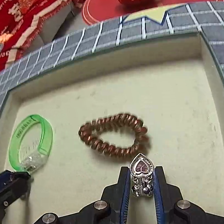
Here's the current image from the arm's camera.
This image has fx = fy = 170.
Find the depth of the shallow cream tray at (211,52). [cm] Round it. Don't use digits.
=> Twelve centimetres
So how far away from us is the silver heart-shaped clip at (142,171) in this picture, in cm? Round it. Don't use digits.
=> Twelve centimetres
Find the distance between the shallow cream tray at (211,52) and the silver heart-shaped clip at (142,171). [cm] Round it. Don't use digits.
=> Twelve centimetres
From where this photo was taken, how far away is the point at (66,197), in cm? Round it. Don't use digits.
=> Fifteen centimetres
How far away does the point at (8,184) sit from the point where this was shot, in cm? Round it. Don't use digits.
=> Fifteen centimetres
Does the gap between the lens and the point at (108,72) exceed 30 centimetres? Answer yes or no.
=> No
